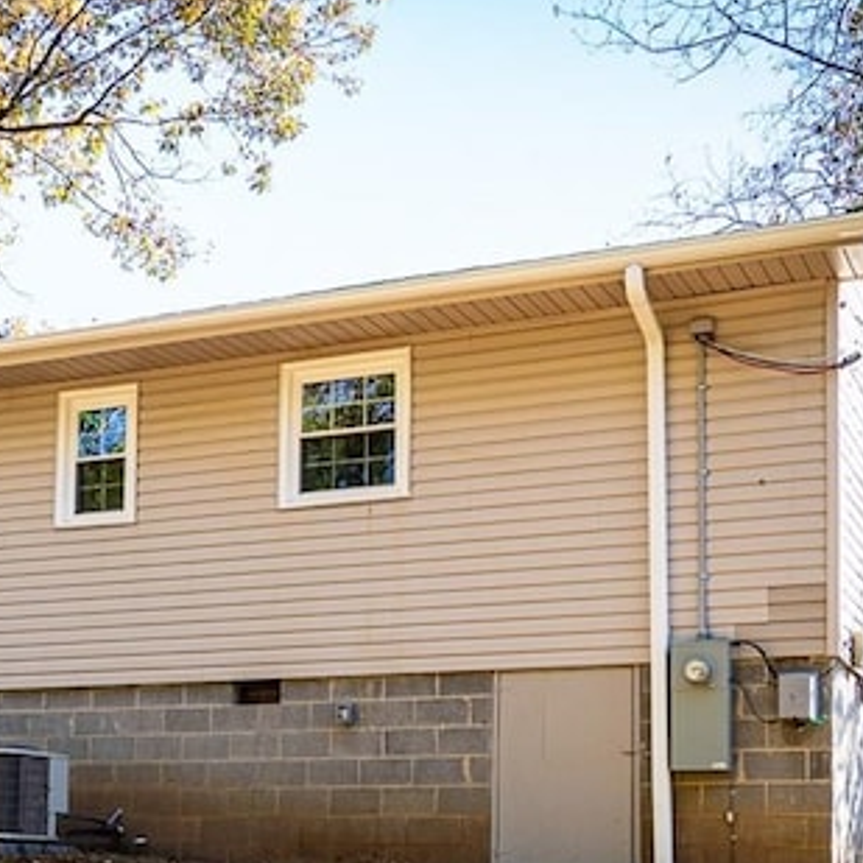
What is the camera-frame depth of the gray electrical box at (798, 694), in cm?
925.8
